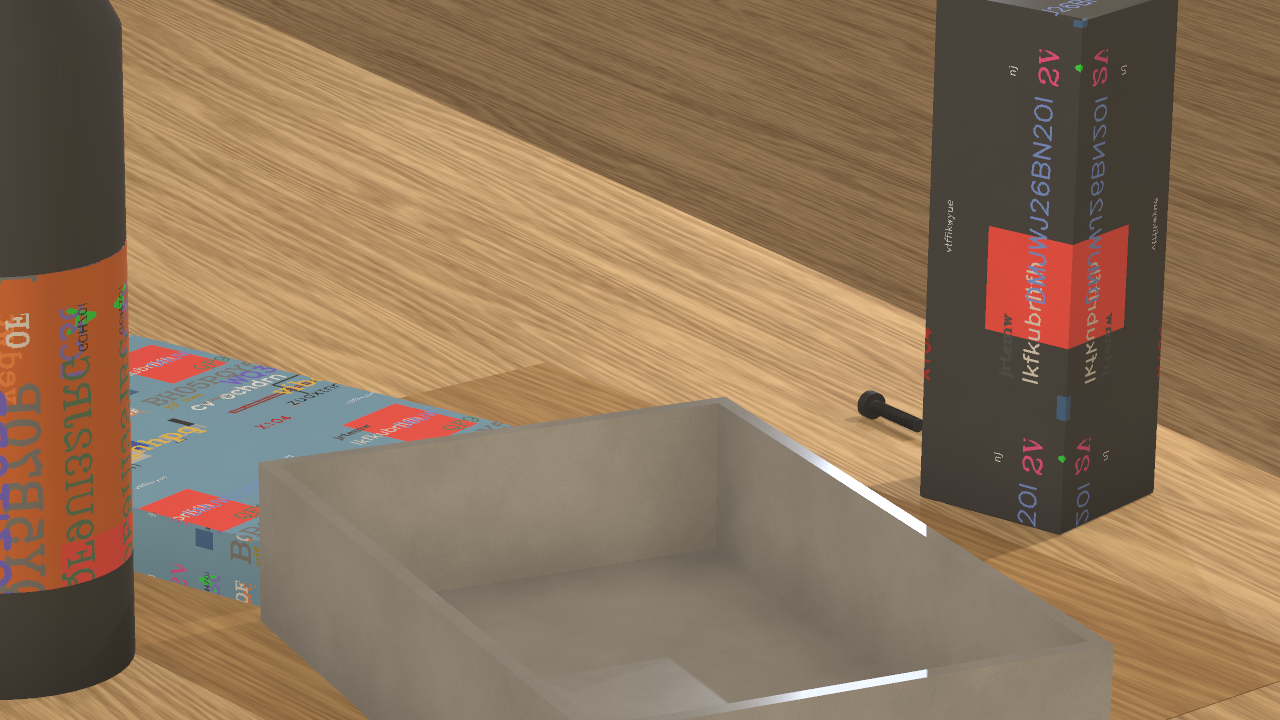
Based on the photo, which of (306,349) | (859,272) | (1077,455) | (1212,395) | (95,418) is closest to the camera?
(95,418)

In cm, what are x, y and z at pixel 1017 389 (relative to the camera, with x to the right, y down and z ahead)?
(14.7, 1.1, 178.4)

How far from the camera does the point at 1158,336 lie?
5.950ft

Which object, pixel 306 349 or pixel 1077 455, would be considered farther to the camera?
pixel 306 349

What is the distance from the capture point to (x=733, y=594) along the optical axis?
5.616ft

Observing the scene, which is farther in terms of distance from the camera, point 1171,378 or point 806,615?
point 1171,378

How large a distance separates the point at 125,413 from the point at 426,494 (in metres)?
0.133

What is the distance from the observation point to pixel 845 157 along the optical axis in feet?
15.064

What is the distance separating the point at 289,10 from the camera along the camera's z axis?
5.156 m

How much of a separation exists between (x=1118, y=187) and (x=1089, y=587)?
157mm

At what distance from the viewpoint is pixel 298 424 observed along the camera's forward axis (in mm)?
1824

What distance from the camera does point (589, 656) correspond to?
1650 mm

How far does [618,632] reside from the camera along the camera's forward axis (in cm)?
167.3

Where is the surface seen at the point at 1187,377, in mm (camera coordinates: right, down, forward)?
(469, 15, 3927)

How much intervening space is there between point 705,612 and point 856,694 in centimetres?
23.1

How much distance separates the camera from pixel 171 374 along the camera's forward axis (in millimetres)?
1883

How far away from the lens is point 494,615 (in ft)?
5.538

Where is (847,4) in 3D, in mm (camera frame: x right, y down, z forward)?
(236, -405, 5219)

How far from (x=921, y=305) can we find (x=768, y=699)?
105.18 inches

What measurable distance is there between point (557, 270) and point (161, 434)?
351mm

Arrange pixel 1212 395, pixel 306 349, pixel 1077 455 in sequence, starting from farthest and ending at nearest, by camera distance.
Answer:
pixel 1212 395 → pixel 306 349 → pixel 1077 455

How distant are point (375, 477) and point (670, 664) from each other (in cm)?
13.3

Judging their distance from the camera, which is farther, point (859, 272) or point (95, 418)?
point (859, 272)
